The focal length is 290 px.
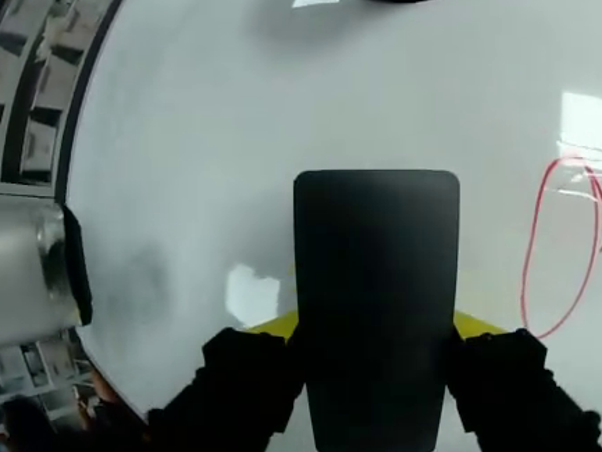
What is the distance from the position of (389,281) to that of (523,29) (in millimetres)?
133

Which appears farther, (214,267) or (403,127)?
(214,267)

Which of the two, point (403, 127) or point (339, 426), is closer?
point (339, 426)

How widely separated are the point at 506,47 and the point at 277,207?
0.139m

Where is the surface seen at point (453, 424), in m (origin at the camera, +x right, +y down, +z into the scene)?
(0.070, 0.105, 0.109)

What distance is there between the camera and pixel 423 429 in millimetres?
84

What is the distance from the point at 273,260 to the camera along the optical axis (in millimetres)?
152

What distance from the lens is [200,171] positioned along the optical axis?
0.177 metres

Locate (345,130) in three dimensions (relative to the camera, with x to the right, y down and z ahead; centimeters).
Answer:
(2.0, -4.5, 13.1)

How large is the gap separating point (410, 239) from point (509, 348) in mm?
46

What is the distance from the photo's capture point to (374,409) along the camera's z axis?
88mm

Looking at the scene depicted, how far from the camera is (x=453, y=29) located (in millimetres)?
102

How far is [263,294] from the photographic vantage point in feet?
0.513

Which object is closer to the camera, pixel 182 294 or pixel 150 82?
pixel 182 294

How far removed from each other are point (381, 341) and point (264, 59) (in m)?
0.159

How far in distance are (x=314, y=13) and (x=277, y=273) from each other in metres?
0.148

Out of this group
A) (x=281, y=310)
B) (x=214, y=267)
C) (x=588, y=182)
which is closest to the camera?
(x=588, y=182)

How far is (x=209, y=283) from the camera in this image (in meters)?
0.177

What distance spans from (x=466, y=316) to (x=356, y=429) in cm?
6.0

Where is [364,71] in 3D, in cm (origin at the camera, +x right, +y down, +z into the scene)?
(2.8, -7.5, 12.5)

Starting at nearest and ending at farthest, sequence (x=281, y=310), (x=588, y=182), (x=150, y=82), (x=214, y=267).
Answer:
(x=588, y=182), (x=281, y=310), (x=214, y=267), (x=150, y=82)

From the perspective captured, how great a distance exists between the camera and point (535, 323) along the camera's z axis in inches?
3.60

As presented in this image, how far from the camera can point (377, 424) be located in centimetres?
8.8
